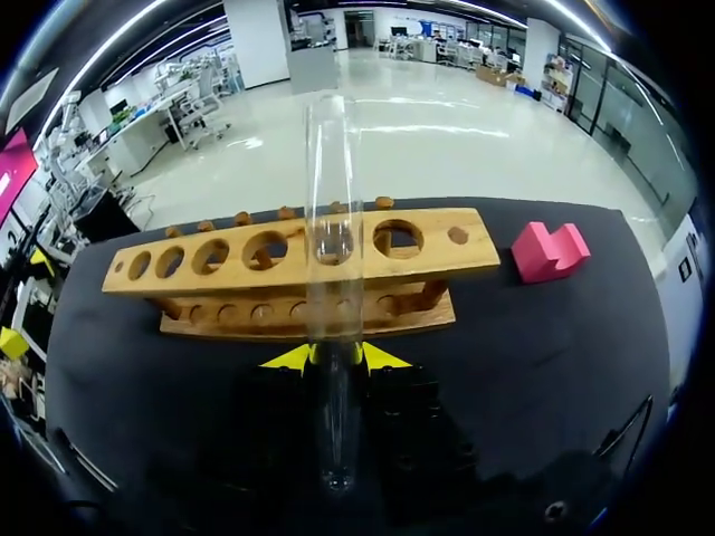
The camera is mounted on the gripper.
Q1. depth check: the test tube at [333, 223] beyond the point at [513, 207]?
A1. No

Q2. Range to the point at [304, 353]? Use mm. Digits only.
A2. 97

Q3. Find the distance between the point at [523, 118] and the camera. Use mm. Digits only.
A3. 2314

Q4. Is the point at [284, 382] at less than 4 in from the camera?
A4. Yes

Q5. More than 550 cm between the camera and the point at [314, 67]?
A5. No

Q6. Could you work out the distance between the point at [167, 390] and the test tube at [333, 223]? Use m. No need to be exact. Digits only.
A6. 0.19

